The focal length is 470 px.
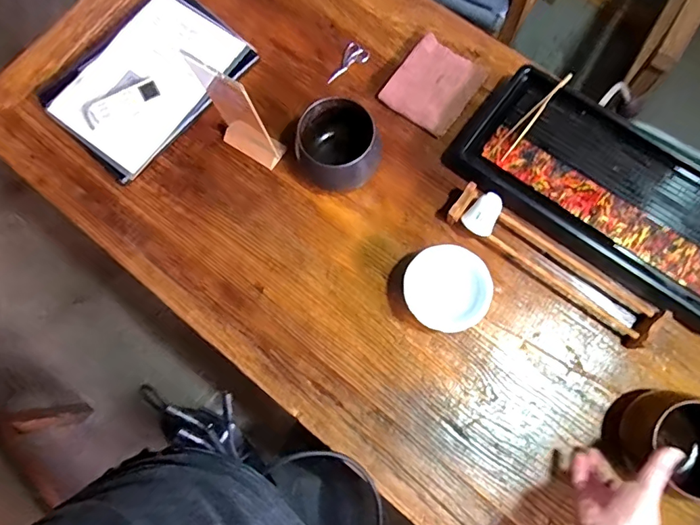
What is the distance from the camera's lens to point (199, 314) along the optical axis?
747mm

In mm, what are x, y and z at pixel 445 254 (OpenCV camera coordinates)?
(138, -11, 677)

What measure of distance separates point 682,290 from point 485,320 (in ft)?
0.903

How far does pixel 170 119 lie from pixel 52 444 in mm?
992

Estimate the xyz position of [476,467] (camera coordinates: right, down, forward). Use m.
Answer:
(0.184, 0.297, 0.682)

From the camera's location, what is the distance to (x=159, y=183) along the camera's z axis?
2.638ft

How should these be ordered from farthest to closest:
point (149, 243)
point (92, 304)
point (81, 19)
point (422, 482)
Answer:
point (92, 304) > point (81, 19) > point (149, 243) > point (422, 482)

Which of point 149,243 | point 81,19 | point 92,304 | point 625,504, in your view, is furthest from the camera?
point 92,304

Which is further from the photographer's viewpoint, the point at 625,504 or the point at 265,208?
the point at 265,208

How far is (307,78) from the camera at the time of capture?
0.844m

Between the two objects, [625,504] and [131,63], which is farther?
[131,63]

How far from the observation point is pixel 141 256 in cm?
77.6

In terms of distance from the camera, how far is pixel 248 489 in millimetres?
440

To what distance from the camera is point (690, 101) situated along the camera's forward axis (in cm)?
120.9

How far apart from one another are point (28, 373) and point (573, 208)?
161.3 cm

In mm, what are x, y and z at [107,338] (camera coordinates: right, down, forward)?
(-762, 241, 1529)

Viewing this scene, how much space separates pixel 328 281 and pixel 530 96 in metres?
0.428

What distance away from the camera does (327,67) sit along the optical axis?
2.806 ft

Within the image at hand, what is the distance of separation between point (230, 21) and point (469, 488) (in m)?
0.870

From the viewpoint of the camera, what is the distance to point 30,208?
5.933 feet

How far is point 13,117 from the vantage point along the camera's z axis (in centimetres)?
83.3

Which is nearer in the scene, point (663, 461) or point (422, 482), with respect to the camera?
point (663, 461)

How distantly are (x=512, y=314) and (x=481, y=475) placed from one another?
0.789ft
